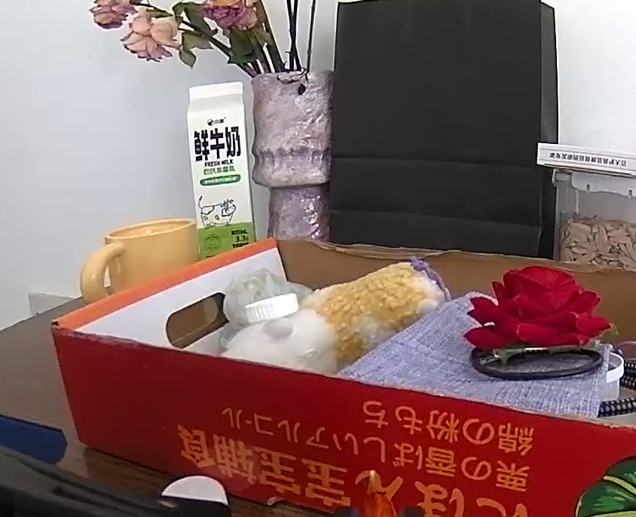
Q1. How far does point (19, 245) lie from the point of view of this shot in mm? Leave out the unit.
A1. 1315

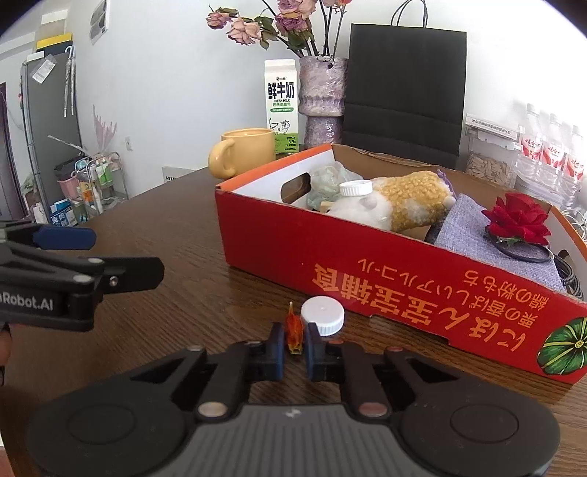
Q2. How far does point (172, 431) lie from the point of view of this shot in mm? Leave out the unit.
A2. 44

